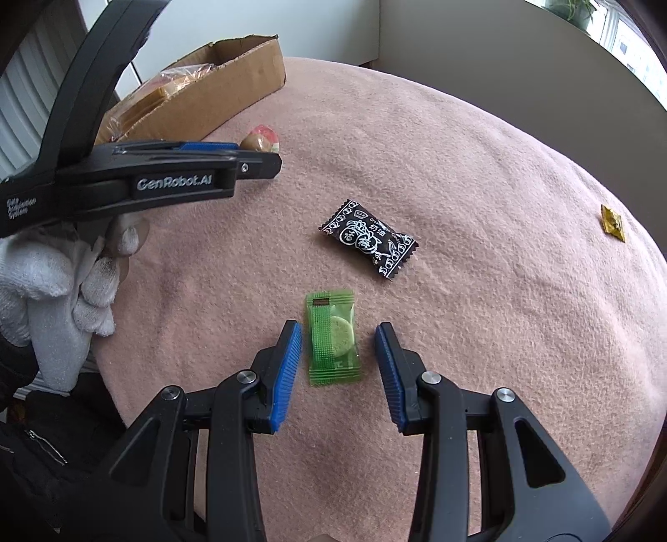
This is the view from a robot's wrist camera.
1. in the picture how much farther away the spot at pixel [204, 347] is than the spot at pixel [268, 413]
[1] 6.1 cm
[2] 18.8 cm
[3] 10.7 cm
[4] 33.1 cm
1
2. How far apart, point to point, are the spot at pixel [204, 347] and the spot at pixel [268, 413]?
[1] 12.7 cm
[2] 8.1 cm
2
3. What depth does the camera see the spot at pixel [204, 113] at?
[1] 125.6 cm
[2] 18.6 cm
[3] 35.2 cm
[4] 66.4 cm
2
4. The spot at pixel [322, 142] vs the spot at pixel [354, 276]: is the first one farther from the camera?
[1] No
[2] Yes
2
